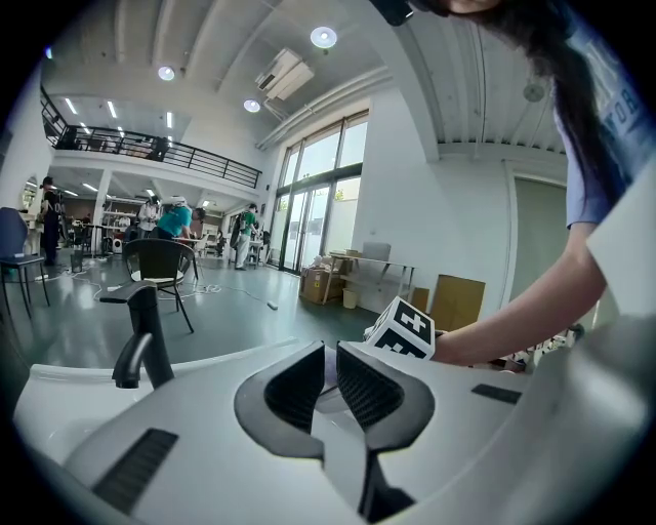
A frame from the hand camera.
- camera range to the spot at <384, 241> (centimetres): 233
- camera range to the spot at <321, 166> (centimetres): 369
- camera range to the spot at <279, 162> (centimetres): 462
